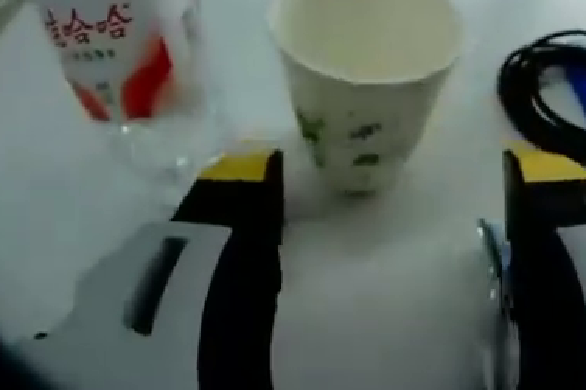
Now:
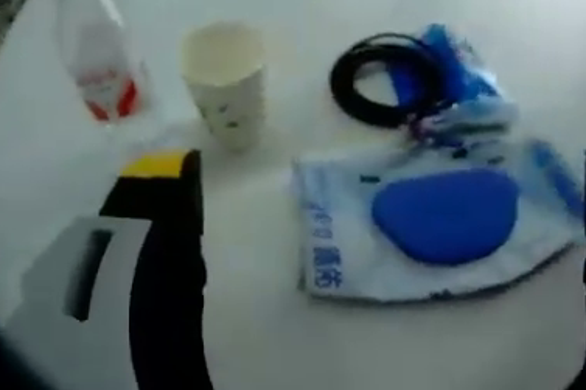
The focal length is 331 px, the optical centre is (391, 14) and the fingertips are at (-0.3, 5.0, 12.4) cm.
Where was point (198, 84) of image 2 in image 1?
[312, 70]
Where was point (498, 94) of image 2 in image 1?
out of view
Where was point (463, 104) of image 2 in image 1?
out of view
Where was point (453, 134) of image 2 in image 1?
out of view
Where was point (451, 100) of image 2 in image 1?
out of view
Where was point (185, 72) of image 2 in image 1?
[288, 46]
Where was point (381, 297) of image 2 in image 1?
out of view
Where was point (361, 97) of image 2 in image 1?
[552, 113]
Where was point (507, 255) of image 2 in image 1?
out of view
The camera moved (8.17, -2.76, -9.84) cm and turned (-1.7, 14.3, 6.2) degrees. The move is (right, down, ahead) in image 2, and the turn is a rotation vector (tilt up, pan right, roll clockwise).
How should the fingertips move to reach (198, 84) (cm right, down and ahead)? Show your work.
Match in image 1: (312, 70)
Lens distortion: too large to triangulate
Depth: about 18.1 cm
Right of the camera: about -12.3 cm
Down from the camera: about 4.4 cm
Offset = (right, down, depth) - fingertips = (-12.3, 4.4, 18.1) - (-0.3, 5.0, 12.4) = (-12.0, -0.6, 5.7) cm
Between the fingers? no
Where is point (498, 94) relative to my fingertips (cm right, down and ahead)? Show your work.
Match in image 1: out of view, so can't triangulate
Depth: about 31.5 cm
Right of the camera: about 10.8 cm
Down from the camera: about 8.0 cm
Offset = (right, down, depth) - fingertips = (10.8, 8.0, 31.5) - (-0.3, 5.0, 12.4) = (11.1, 3.0, 19.1) cm
Between the fingers? no
